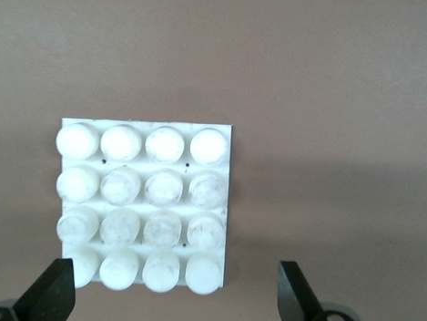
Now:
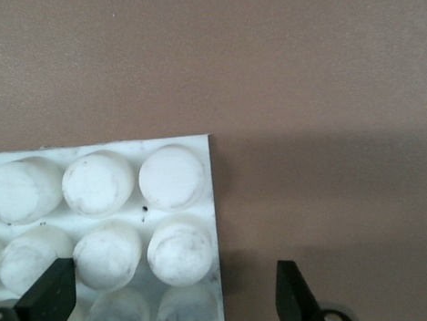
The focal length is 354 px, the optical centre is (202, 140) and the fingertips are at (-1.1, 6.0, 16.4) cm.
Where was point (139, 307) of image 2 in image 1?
[178, 221]
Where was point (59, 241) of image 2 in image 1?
[136, 177]
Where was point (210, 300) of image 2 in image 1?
[220, 224]
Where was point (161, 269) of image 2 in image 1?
[196, 198]
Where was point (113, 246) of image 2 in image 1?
[170, 181]
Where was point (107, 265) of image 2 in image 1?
[166, 192]
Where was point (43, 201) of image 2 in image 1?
[133, 151]
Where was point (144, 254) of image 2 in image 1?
[184, 191]
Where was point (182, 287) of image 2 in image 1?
[206, 211]
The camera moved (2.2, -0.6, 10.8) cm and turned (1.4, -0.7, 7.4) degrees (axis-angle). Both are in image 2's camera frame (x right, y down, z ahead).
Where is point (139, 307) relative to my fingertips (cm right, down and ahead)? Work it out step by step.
Same point in image 1: (178, 221)
Lens distortion: small
Without the rotation = (178, 221) rotated by (-1.4, 0.7, -7.4) degrees = (193, 232)
Parallax in y = 232 - 307 = -75 px
Pixels from centre = 232 - 140 = 92 px
Depth = (focal length * move down - pixels from centre * move ahead) / parallax = (354 * (-0.6) - 92 * 10.8) / (-75) = (-212.4 - 993.6) / (-75) = -1206 / (-75) = 16.1 cm
Right of the camera = (x - centre x) * depth / focal length = (139 - 202) * 16.1 / 354 = -2.9 cm
Down from the camera = (y - centre y) * depth / focal length = (307 - 140) * 16.1 / 354 = 7.6 cm
From the fingertips = (right, down, depth) - fingertips = (-2.9, 7.6, 16.1) - (-1.1, 6.0, 16.4) = (-1.8, 1.6, -0.3) cm
Would closing now pinch that exact spot? maybe
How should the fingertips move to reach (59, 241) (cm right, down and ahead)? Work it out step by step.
Same point in image 1: (136, 177)
Lens distortion: small
Without the rotation = (136, 177) rotated by (-1.4, 0.7, -7.4) degrees = (146, 194)
Parallax in x = 146 - 59 = 87 px
Pixels from centre = 146 - 202 = -56 px
Depth = (focal length * move right - pixels from centre * move ahead) / parallax = (354 * 2.2 - (-56) * 10.8) / 87 = (778.8 - (-604.8)) / 87 = 1383.6 / 87 = 15.9 cm
Right of the camera = (x - centre x) * depth / focal length = (59 - 202) * 15.9 / 354 = -6.4 cm
Down from the camera = (y - centre y) * depth / focal length = (241 - 140) * 15.9 / 354 = 4.5 cm
From the fingertips = (right, down, depth) - fingertips = (-6.4, 4.5, 15.9) - (-1.1, 6.0, 16.4) = (-5.3, -1.5, -0.5) cm
Would closing now pinch that exact spot? no
